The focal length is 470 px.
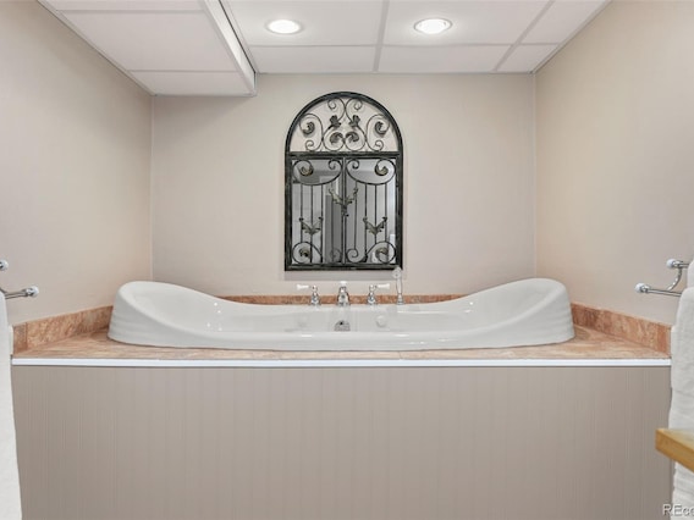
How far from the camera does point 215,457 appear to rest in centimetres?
149

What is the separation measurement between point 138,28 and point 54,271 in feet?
3.26

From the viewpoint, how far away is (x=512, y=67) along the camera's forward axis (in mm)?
2557

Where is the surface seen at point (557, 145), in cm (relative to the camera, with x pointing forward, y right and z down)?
(238, 107, -58)

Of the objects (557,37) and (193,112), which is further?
(193,112)

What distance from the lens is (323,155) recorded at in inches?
104

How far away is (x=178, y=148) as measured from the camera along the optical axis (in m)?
2.69

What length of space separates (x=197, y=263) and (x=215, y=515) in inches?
59.0

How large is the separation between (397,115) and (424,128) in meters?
0.17

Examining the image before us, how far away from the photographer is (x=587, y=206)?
2105 mm

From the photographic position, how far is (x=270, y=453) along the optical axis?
1483mm

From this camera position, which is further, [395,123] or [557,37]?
[395,123]

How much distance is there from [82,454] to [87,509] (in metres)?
0.18

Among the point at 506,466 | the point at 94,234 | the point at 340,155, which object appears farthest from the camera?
the point at 340,155

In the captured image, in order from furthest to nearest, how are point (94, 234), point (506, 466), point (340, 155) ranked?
point (340, 155)
point (94, 234)
point (506, 466)

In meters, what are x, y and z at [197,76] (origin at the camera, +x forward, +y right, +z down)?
(2.33, -0.73, -0.90)

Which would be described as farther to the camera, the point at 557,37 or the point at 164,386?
the point at 557,37

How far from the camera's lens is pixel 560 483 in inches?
59.0

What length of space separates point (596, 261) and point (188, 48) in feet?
6.44

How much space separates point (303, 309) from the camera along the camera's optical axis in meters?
2.53

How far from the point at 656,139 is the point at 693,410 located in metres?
0.96

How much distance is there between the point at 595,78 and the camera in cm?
202

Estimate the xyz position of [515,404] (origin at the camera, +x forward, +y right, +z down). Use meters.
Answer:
(1.50, 0.53, 0.46)
